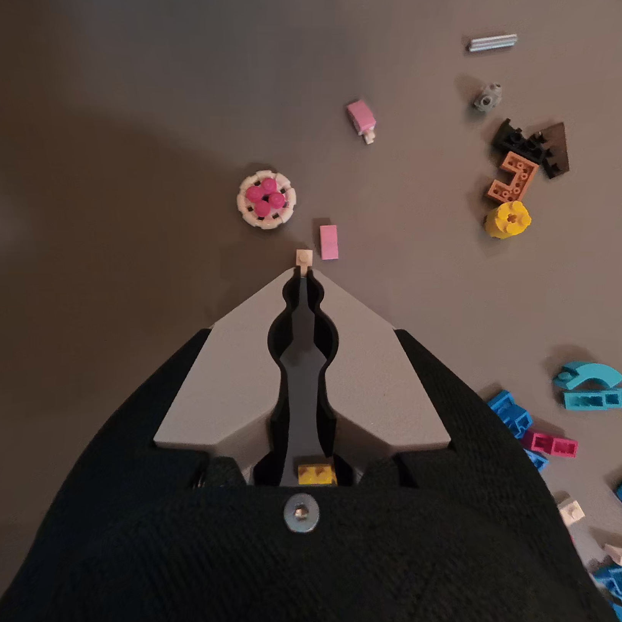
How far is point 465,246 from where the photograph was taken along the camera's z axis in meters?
0.16

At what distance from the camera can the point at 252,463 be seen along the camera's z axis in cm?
7.6

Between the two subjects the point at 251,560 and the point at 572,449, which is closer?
the point at 251,560

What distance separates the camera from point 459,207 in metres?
0.16

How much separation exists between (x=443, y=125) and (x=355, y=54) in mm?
58

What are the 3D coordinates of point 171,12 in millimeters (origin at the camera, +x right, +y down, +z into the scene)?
(-73, -156, 153)

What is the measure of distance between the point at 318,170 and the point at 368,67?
60 millimetres

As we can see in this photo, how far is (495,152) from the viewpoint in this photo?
15.5 cm

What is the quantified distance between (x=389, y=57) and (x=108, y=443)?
200 mm

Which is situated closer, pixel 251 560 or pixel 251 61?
pixel 251 560

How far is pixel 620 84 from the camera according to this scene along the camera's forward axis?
155mm

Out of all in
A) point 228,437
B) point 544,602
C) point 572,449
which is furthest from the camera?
point 572,449

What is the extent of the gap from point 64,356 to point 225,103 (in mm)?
153

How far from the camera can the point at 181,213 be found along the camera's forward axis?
154mm

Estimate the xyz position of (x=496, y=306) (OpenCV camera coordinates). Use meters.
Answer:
(0.092, -0.003, 0.156)

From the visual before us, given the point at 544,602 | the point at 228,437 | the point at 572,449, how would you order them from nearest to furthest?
the point at 544,602
the point at 228,437
the point at 572,449

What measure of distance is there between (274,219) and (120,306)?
9.0cm

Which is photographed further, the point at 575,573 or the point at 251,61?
the point at 251,61

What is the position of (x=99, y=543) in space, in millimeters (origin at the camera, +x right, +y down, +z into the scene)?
(-32, 35, 48)

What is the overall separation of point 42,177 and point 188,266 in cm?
8.9

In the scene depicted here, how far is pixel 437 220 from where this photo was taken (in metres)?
0.16

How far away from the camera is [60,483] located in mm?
155

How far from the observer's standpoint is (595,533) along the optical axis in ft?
0.51
